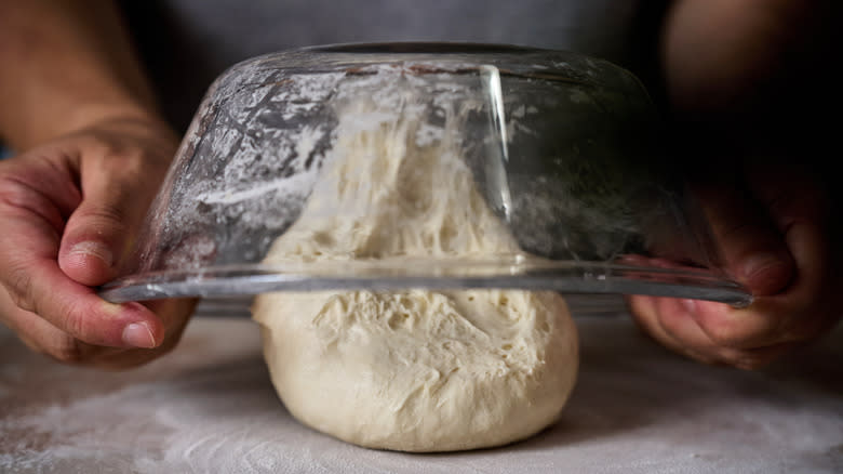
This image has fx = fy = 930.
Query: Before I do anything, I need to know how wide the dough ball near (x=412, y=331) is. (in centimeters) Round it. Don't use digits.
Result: Twelve centimetres
